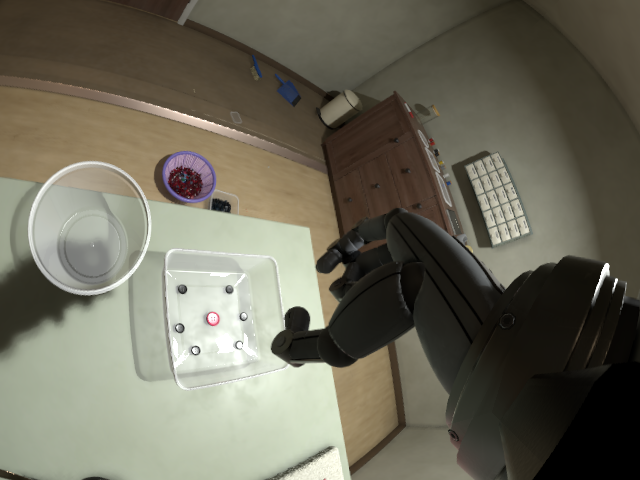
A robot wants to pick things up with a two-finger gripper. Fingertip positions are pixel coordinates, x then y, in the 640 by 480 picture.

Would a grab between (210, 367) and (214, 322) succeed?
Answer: No

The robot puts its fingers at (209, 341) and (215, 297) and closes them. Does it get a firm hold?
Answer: Yes

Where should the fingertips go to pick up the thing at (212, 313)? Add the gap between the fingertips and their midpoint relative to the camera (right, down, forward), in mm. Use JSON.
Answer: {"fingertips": [[209, 304], [214, 334]], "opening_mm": 42, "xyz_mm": [-146, 107, 310]}

